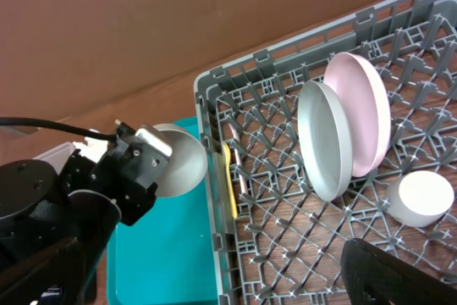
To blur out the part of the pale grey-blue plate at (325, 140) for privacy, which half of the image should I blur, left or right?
right
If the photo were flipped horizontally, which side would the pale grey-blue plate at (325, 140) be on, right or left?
left
